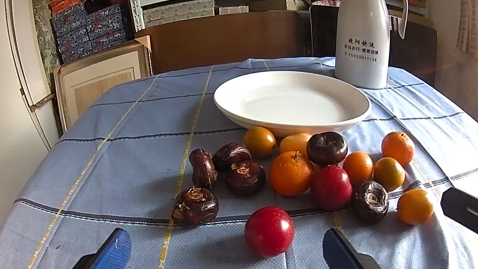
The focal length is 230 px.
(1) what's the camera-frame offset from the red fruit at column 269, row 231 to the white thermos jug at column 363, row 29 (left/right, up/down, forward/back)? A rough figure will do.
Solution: Right: 271 millimetres, up: 346 millimetres and forward: 223 millimetres
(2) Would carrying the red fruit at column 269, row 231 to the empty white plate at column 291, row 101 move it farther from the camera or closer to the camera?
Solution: Farther
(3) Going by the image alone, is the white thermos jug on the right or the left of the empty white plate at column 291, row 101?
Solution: Right
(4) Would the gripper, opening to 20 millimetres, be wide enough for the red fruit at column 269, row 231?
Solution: No
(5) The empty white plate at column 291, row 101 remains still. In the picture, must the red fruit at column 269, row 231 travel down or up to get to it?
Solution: Up
